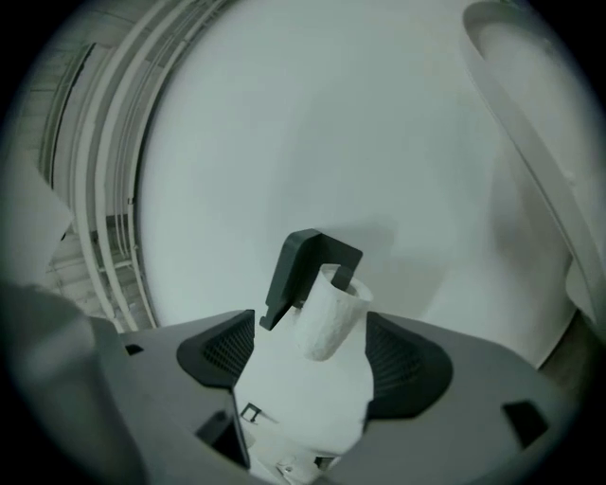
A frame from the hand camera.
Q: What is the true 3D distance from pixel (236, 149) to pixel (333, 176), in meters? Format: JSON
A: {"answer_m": 0.252}
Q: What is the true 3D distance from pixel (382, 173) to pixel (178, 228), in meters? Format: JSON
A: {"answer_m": 0.625}
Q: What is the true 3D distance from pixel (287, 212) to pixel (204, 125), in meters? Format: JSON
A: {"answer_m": 0.433}
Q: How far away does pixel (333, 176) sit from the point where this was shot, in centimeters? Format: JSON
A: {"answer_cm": 22.2}
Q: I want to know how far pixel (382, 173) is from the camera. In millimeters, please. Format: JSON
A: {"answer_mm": 193}
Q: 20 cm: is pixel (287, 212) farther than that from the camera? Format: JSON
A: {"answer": true}
